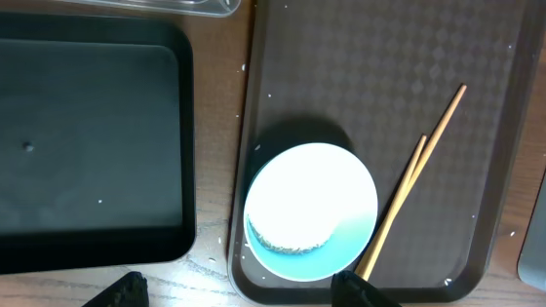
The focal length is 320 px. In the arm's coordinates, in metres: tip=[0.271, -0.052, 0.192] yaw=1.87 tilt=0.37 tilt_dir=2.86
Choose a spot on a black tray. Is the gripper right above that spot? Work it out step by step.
Black tray: at (69, 86)
Going straight down, the gripper lands at: (191, 186)
Gap right in the picture ~ -0.097 m
Gap up in the picture ~ 0.082 m
Picture right, in the arm's axes = (cos(yaw), sin(yaw)) = (cos(1.87), sin(1.87)) = (-0.295, 0.956)
Picture up, in the arm's axes = (-sin(yaw), cos(yaw)) = (-0.956, -0.295)
Move = gap right * picture right + gap up * picture up = -0.097 * (-0.295, 0.956) + 0.082 * (-0.956, -0.295) = (-0.050, -0.117) m
Target = tip + move = (0.271, -0.052) + (-0.050, -0.117) = (0.221, -0.169) m
Distance to move = sqrt((-0.050)**2 + (-0.117)**2) = 0.127 m
Lined up (within 0.02 m)? 0.127 >= 0.02, so no
